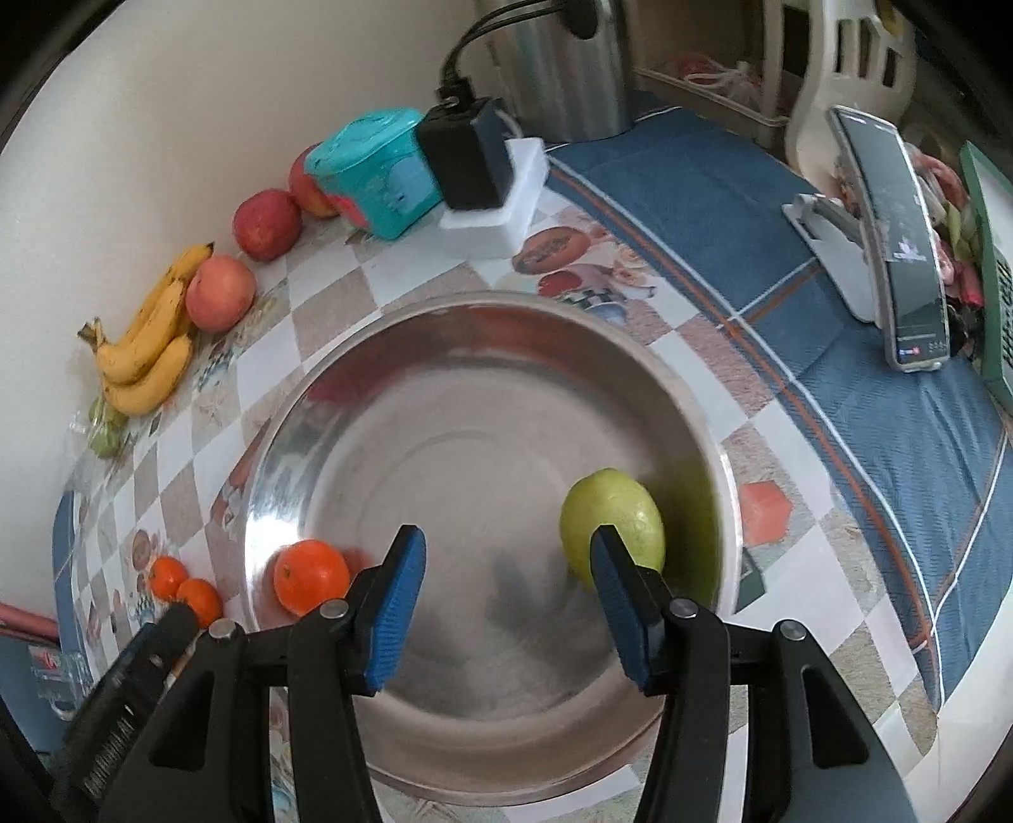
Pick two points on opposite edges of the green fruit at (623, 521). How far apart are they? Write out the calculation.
Real size ≈ 3.9 cm
Edges: (560, 534), (660, 514)
Size in pixels = √((660 - 560)² + (534 - 514)²) = 102 px
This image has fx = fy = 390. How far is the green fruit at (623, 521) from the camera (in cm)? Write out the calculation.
Depth = focal length · real size / size in pixels = 390 · 3.9 / 102 = 14.9 cm
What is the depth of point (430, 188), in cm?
25.1
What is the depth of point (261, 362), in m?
0.253
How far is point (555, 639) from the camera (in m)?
0.150
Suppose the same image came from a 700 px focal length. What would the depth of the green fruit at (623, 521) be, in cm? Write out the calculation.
Depth = focal length · real size / size in pixels = 700 · 3.9 / 102 = 26.8 cm
